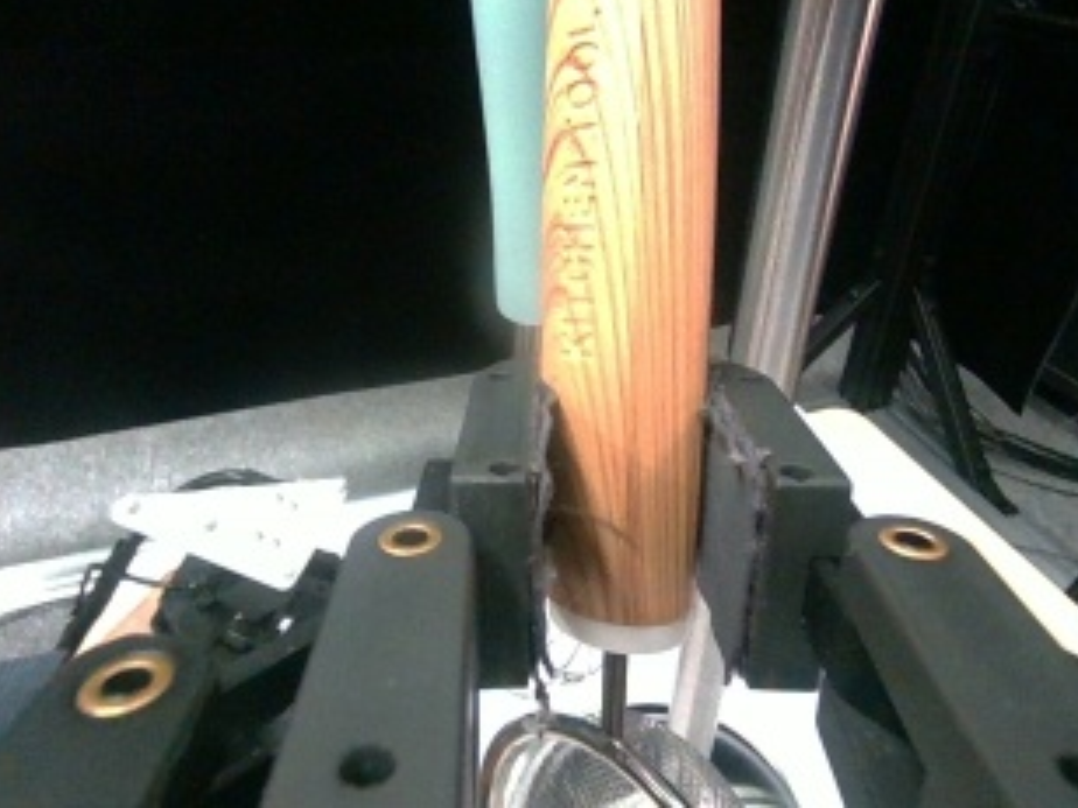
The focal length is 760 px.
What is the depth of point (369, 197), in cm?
117.0
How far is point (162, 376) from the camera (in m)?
1.248
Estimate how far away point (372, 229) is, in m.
1.205
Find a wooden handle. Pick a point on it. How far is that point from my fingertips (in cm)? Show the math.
Where the fingertips would meet: at (601, 431), depth ≈ 11.2 cm
Wooden handle: at (631, 15), depth ≈ 8.8 cm
Forward = object depth − fingertip depth = 8.8 − 11.2 = -2.4 cm
Right of the fingertips ≈ 0.2 cm
Down from the fingertips ≈ -5.0 cm
Distance = √(forward² + right² + down²) = √((-2.4)² + 0.2² + (-5.0)²) = 5.5 cm
